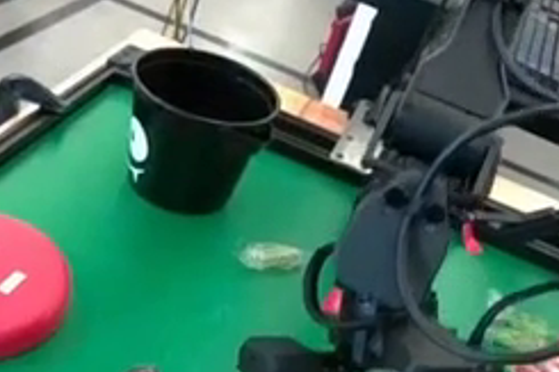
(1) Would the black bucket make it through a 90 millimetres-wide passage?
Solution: no
